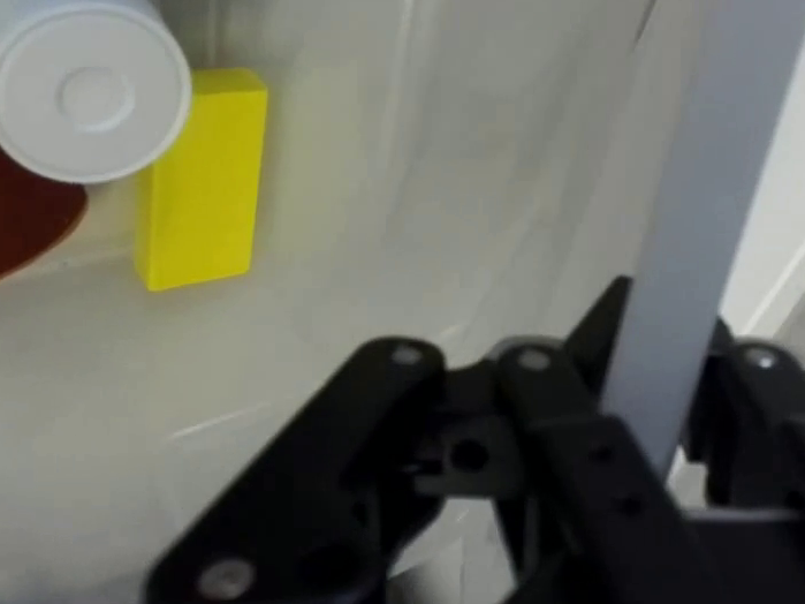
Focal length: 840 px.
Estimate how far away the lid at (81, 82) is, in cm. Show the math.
True size ~ 3.5 cm
Edge pixels: (52, 16), (124, 176)
Size in pixels = sqrt((124 - 52)**2 + (176 - 16)**2) = 175 px
Distance from the camera = focal length * true size / size in pixels = 840 * 3.5 / 175 = 16.8 cm
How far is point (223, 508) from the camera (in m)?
0.095
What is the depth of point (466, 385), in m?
0.119
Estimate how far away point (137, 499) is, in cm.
30.1
